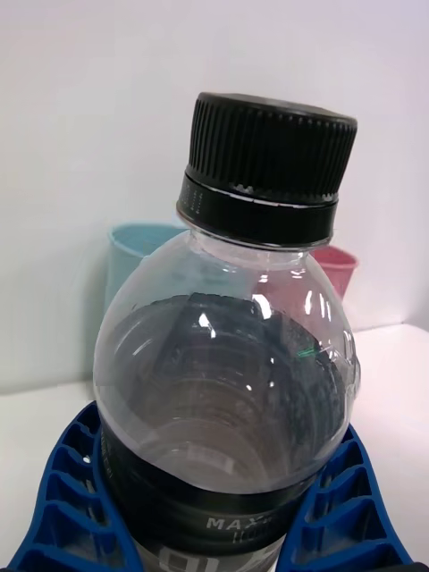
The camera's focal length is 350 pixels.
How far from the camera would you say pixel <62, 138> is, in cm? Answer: Depth: 35.2 cm.
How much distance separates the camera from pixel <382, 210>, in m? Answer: Roughly 0.662 m.
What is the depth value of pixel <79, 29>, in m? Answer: Its depth is about 0.323 m.
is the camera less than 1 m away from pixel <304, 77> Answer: yes
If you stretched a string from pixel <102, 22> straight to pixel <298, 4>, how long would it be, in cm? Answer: Just about 24.6 cm.
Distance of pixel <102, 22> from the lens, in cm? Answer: It's 33.0 cm away.
